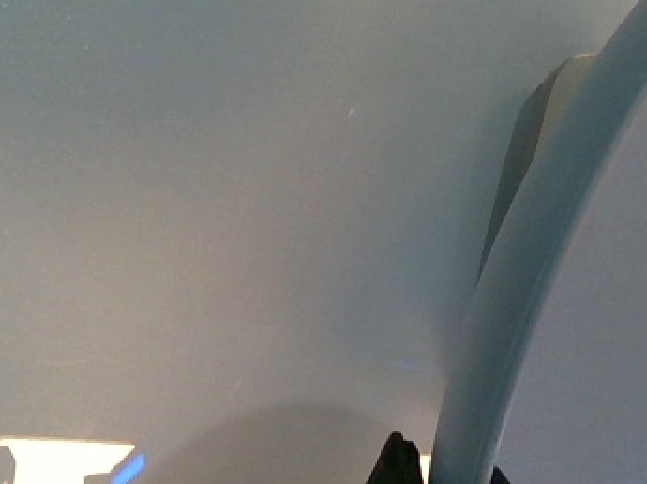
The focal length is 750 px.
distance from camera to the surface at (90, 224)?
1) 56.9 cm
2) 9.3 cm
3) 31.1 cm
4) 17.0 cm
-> 3
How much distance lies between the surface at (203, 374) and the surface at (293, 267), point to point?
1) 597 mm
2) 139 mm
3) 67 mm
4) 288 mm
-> 3
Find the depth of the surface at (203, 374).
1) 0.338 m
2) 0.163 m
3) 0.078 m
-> 1
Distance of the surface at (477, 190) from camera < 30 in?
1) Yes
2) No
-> 1
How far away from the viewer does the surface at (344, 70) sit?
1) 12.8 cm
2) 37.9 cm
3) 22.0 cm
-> 2
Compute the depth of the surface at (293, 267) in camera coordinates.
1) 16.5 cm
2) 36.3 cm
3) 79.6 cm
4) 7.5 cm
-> 2
